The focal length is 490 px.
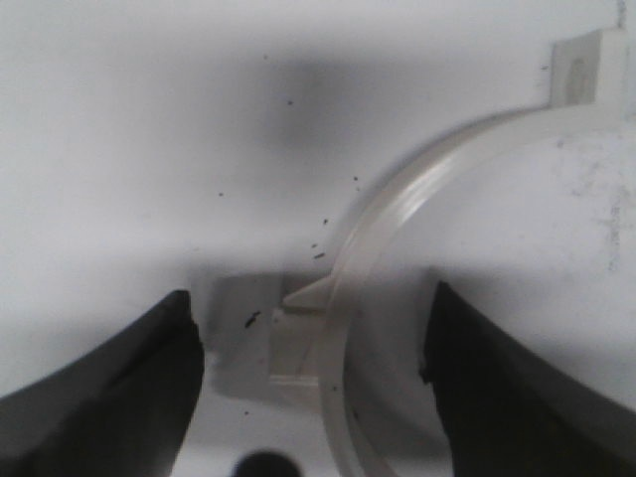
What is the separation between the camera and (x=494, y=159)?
0.127 metres

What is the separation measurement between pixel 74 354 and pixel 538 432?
0.381ft

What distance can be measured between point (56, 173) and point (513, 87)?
0.392 feet

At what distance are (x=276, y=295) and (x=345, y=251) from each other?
0.88 inches

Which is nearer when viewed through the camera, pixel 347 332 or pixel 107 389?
pixel 107 389

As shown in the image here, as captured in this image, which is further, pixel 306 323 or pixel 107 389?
pixel 306 323

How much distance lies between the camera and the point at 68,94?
0.125 meters

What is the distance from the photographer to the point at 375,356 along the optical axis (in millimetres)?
134

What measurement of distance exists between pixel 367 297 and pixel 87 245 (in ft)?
0.248

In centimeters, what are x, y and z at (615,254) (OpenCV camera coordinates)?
(7.9, 1.0, 13.0)

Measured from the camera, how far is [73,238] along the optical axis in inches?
5.09

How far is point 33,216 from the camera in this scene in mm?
129

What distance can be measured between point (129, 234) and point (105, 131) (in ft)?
0.089

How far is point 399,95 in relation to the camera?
0.410ft

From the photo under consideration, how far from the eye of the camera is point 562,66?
124 mm

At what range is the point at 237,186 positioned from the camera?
128 mm

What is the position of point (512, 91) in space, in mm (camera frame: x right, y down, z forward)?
(49, -32, 125)

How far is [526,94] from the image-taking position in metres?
0.125

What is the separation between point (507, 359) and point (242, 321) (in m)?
0.071

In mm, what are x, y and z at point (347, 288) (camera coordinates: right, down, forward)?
(7, 18, 122)

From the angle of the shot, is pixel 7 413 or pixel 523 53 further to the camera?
pixel 523 53
